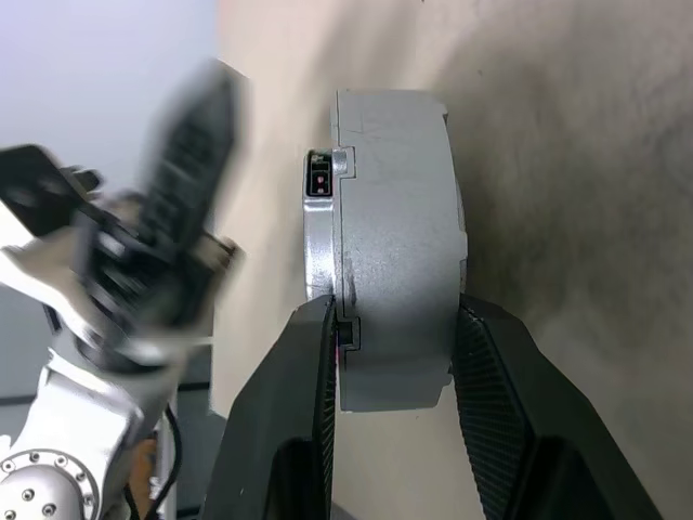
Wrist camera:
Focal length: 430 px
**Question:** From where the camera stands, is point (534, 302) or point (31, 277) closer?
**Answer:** point (534, 302)

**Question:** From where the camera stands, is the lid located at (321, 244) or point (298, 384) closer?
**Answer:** point (298, 384)

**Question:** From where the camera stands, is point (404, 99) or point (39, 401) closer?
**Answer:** point (404, 99)

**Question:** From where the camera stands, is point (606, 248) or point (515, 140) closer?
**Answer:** point (606, 248)

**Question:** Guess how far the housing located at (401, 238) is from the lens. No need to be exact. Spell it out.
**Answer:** eighty-eight millimetres

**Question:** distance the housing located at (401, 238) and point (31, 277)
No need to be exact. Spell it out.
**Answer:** one hundred fifty millimetres

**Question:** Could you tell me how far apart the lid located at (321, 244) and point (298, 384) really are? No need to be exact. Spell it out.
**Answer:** thirty-eight millimetres

